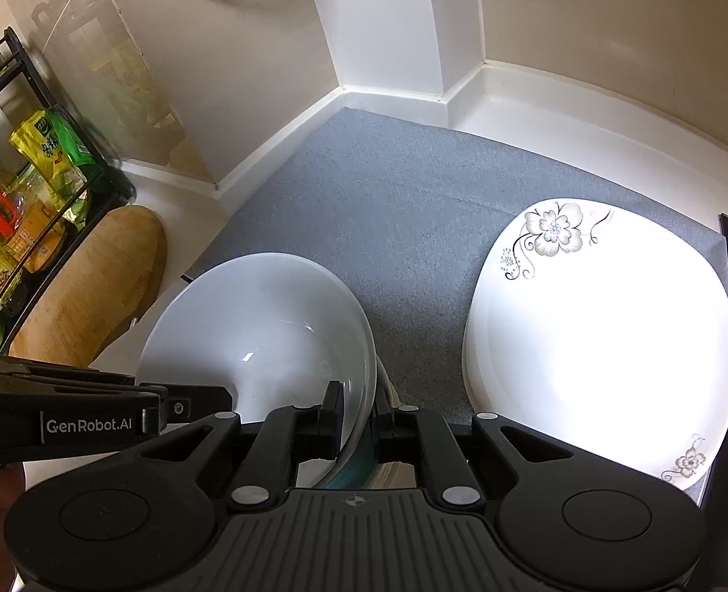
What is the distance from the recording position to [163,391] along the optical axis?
0.412 ft

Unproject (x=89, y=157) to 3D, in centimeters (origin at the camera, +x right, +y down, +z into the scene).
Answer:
(-40.9, -21.3, 39.6)

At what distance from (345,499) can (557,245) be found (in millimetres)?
255

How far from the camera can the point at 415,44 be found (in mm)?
318

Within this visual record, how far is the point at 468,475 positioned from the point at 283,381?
126 millimetres

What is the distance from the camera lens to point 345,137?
0.399m

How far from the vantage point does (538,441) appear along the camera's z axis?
7.4 cm

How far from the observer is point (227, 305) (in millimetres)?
165

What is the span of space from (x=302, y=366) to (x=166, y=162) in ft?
1.123

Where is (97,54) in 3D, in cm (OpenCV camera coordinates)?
(-27.4, -25.6, 23.1)

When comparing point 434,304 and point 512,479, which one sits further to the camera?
point 434,304

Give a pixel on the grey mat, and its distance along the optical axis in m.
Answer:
[398, 217], 0.330 m

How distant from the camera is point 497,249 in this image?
234 millimetres

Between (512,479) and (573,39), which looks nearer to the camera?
(512,479)

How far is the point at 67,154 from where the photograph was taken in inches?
14.59

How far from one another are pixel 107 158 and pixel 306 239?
1.320 feet

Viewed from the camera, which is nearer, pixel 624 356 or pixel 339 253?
pixel 624 356

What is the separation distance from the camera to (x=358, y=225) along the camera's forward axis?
33.4cm
